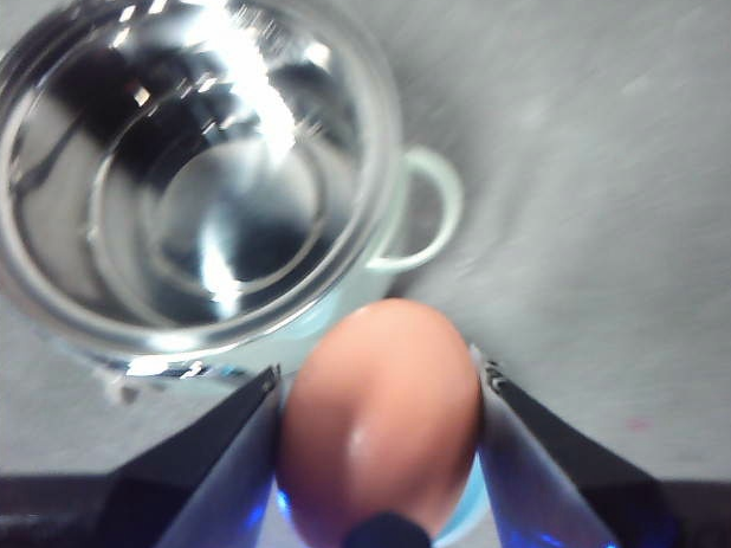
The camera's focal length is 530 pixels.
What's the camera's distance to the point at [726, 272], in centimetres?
Around 38.8 cm.
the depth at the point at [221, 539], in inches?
3.9 in or so.
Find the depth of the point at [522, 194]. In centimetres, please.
Roughly 41.5 cm from the viewpoint.
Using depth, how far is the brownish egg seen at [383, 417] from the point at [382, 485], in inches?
approx 0.5 in
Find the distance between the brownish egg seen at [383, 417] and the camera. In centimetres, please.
Somewhere near 10.6 cm.
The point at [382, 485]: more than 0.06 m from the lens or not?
yes
